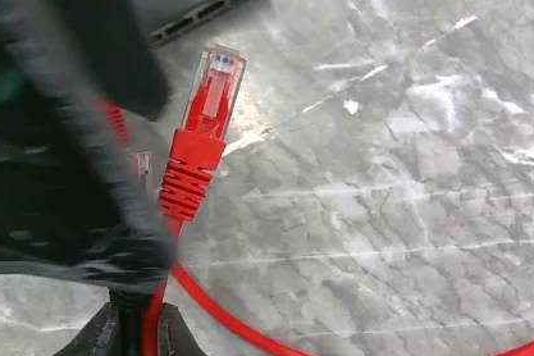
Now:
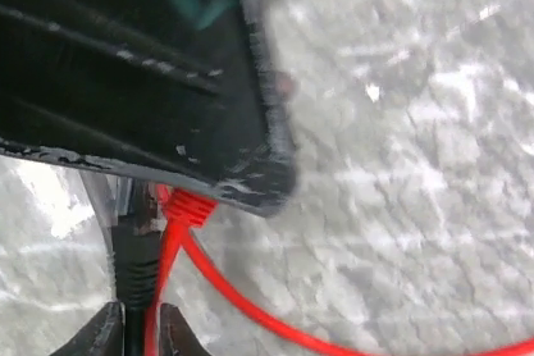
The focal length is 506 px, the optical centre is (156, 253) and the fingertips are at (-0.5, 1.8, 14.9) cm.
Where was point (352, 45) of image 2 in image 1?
[329, 60]
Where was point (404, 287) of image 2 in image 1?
[389, 299]
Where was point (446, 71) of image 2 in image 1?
[424, 82]
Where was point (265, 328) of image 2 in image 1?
[252, 344]
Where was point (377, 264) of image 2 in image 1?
[361, 277]
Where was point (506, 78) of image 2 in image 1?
[485, 88]
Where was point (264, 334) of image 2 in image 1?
[251, 351]
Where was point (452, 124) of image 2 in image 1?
[432, 136]
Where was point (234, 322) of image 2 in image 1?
[222, 339]
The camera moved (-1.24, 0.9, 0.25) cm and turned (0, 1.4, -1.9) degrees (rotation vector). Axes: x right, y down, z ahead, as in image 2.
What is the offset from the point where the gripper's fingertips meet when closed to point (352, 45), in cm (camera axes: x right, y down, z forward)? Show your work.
In image 1: (329, 60)
Lens distortion: small
Corrected for the turn = (329, 60) rotated by (0, -1.4, 1.9) degrees = (322, 67)
Parallax in x = 322 - 352 = -30 px
Pixels from centre = 322 - 156 = 166 px
Depth = (focal length · move right - pixels from centre · move ahead) / parallax = (506 · (-1.24) - 166 · 0.25) / (-30) = (-627.44 - 41.5) / (-30) = -668.94 / (-30) = 22.3 cm
Right of the camera = (x - centre x) · depth / focal length = (352 - 156) · 22.3 / 506 = 8.6 cm
Down from the camera = (y - centre y) · depth / focal length = (45 - 253) · 22.3 / 506 = -9.2 cm
Offset = (right, down, depth) - fingertips = (8.6, -9.2, 22.3) - (-0.5, 1.8, 14.9) = (9.1, -11.0, 7.4) cm
Is that point where the fingertips would close? no
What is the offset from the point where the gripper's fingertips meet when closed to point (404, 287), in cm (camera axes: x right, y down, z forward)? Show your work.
In image 1: (389, 299)
Lens distortion: small
Corrected for the turn = (389, 299) rotated by (0, -1.4, 1.9) degrees = (373, 306)
Parallax in x = 373 - 404 = -31 px
Pixels from centre = 373 - 156 = 217 px
Depth = (focal length · move right - pixels from centre · move ahead) / parallax = (506 · (-1.24) - 217 · 0.25) / (-31) = (-627.44 - 54.25) / (-31) = -681.69 / (-31) = 22.0 cm
Right of the camera = (x - centre x) · depth / focal length = (404 - 156) · 22.0 / 506 = 10.8 cm
Down from the camera = (y - centre y) · depth / focal length = (287 - 253) · 22.0 / 506 = 1.5 cm
Offset = (right, down, depth) - fingertips = (10.8, 1.5, 22.0) - (-0.5, 1.8, 14.9) = (11.3, -0.3, 7.1) cm
Is that point where the fingertips would close? no
